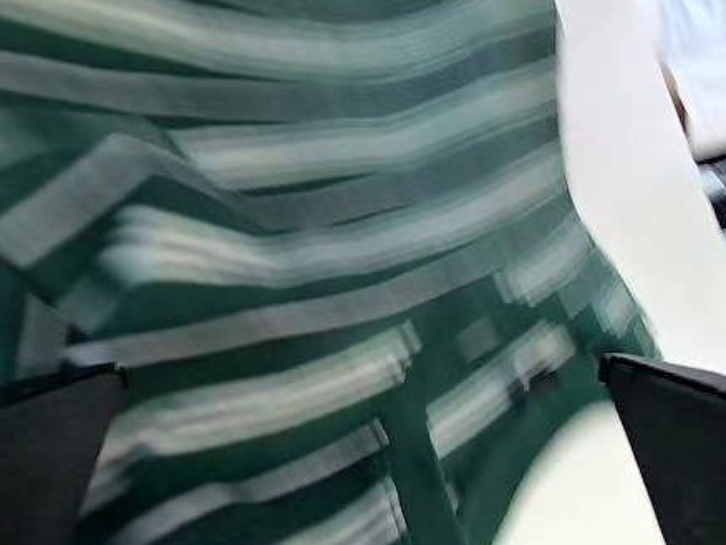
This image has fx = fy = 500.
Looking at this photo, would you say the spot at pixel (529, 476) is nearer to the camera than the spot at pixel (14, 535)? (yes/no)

no

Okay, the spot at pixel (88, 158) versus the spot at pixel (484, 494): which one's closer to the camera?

the spot at pixel (88, 158)

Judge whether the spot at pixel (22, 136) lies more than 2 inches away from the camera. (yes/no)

yes

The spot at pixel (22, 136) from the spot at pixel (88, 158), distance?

0.6 inches

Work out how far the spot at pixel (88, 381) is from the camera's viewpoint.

3.3 inches

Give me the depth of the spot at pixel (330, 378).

5.7 inches

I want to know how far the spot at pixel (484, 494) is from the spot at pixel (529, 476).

1.1 inches

